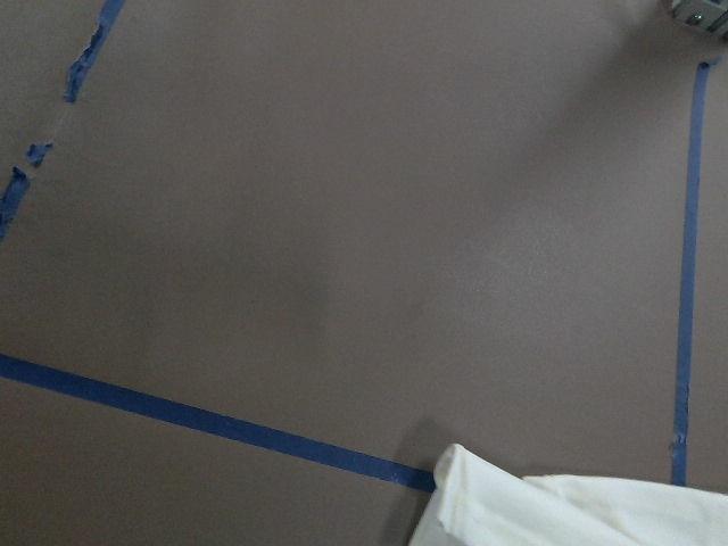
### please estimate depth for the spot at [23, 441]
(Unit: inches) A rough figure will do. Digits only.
10

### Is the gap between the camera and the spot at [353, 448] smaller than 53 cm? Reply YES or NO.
YES

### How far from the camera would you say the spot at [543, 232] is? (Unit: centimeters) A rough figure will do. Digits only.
33

